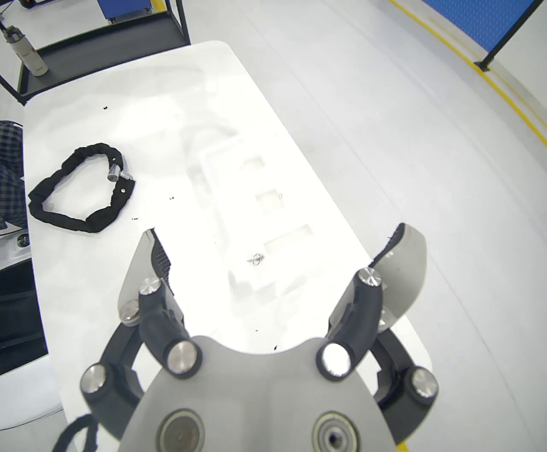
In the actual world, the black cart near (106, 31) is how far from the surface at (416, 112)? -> 196.0 centimetres
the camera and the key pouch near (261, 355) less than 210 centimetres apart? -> No key pouch visible
